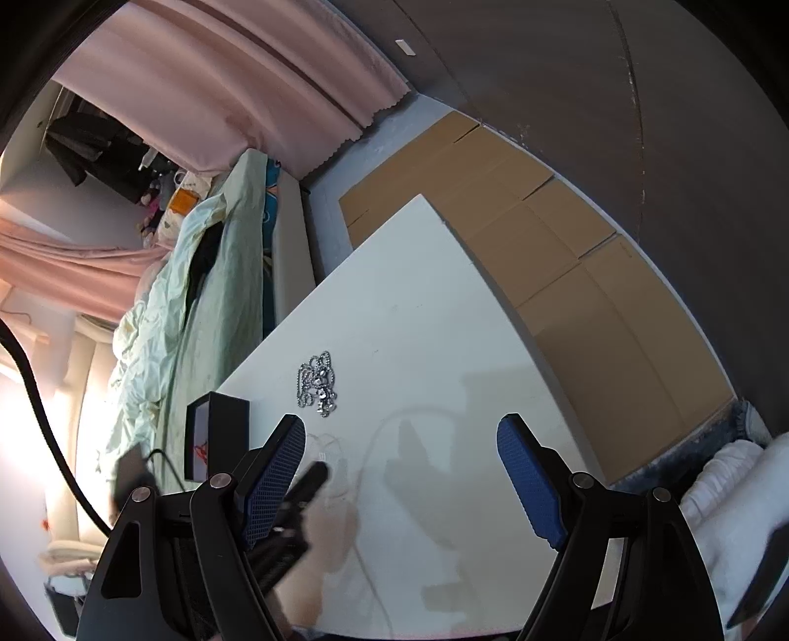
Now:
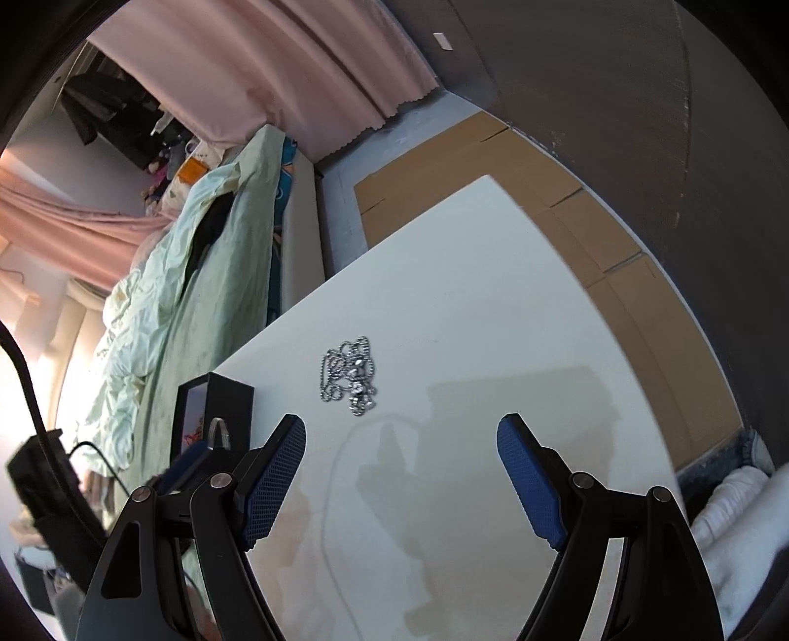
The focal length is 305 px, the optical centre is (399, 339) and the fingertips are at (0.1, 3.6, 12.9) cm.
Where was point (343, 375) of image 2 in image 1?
[311, 385]
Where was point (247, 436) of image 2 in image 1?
[246, 443]
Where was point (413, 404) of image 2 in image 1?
[378, 405]
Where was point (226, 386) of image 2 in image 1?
[226, 403]
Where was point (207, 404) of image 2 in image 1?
[210, 420]
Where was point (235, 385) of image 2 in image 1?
[233, 401]
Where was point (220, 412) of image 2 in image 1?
[222, 426]
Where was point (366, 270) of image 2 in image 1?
[331, 291]
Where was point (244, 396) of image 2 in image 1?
[242, 409]
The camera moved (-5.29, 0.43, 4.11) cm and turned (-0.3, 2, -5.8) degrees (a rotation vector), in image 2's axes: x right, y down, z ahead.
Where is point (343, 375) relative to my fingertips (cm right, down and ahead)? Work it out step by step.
Same point in image 1: (311, 385)
Lens distortion: small
Corrected for the turn = (311, 385) rotated by (0.3, -2, 5.8) degrees = (295, 374)
Disparity in x = 295 − 343 = -48 px
Pixels from centre = 295 − 399 = -104 px
Depth = (focal length × move right − pixels from centre × move ahead) ÷ disparity = (305 × (-5.29) − (-104) × 4.11) ÷ (-48) = (-1613.45 − (-427.44)) ÷ (-48) = -1186.01 ÷ (-48) = 24.7 cm
Right of the camera = (x − centre x) × depth ÷ focal length = (343 − 399) × 24.7 ÷ 305 = -4.5 cm
Down from the camera = (y − centre y) × depth ÷ focal length = (375 − 339) × 24.7 ÷ 305 = 2.9 cm
Offset = (right, down, depth) − fingertips = (-4.5, 2.9, 24.7) − (0.1, 3.6, 12.9) = (-4.6, -0.7, 11.8) cm
Between the fingers? no
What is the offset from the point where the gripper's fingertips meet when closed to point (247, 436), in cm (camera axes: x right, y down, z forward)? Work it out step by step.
Same point in image 1: (246, 443)
Lens distortion: too large to triangulate
Depth ≈ 28.5 cm
Right of the camera ≈ -16.2 cm
Down from the camera ≈ 10.3 cm
Offset = (right, down, depth) − fingertips = (-16.2, 10.3, 28.5) − (0.1, 3.6, 12.9) = (-16.3, 6.7, 15.6) cm
Between the fingers? no
